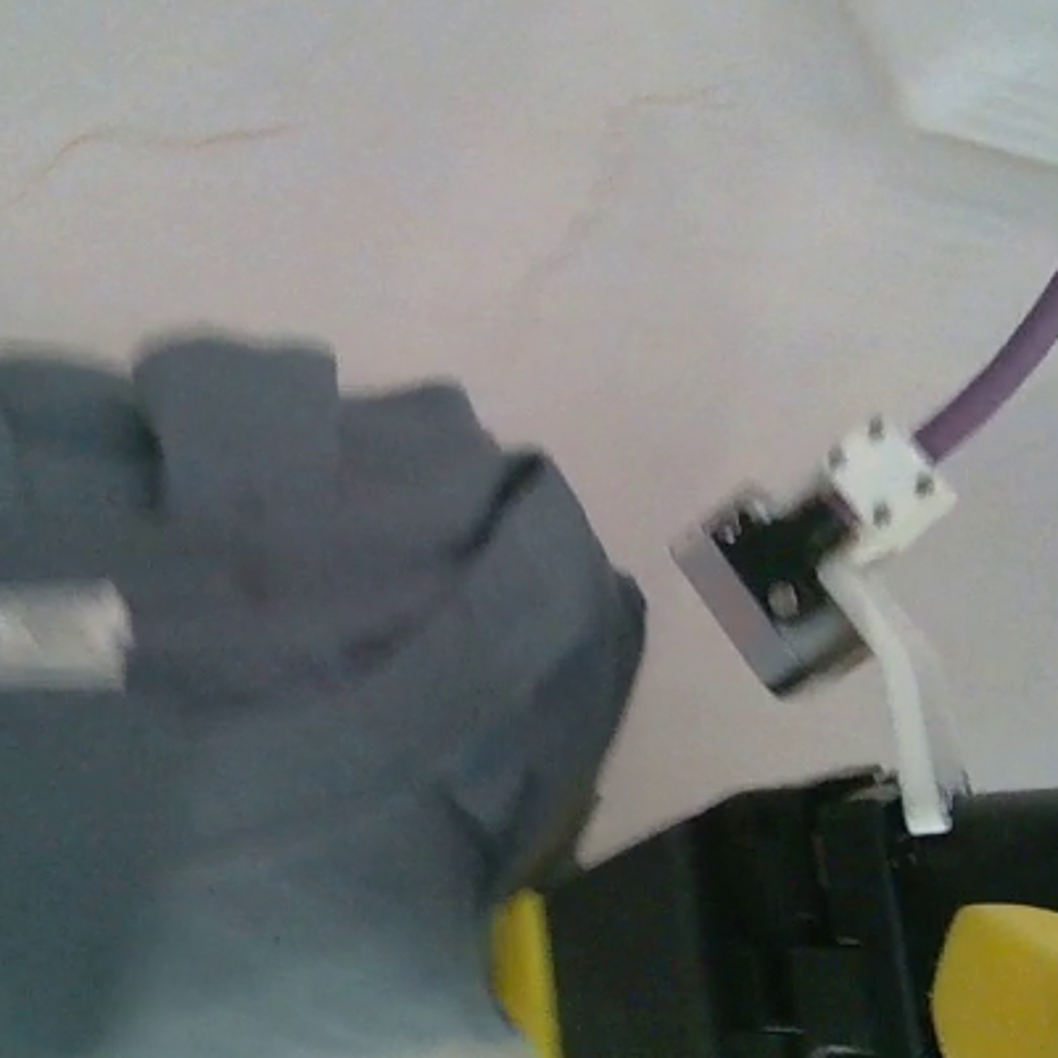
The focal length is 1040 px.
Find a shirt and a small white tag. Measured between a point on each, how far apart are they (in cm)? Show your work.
Shirt: at (104, 819), depth ≈ 23.2 cm
Small white tag: at (51, 637), depth ≈ 24.3 cm
Gap in the image plane ≈ 4.3 cm
Depth gap = 24.3 − 23.2 = 1.1 cm
Total distance = √(gap in the image plane² + depth gap²) = √(4.3² + 1.1²) = 4.4 cm
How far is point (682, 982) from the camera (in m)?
0.191
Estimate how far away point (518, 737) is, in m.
0.277
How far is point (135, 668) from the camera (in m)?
0.248
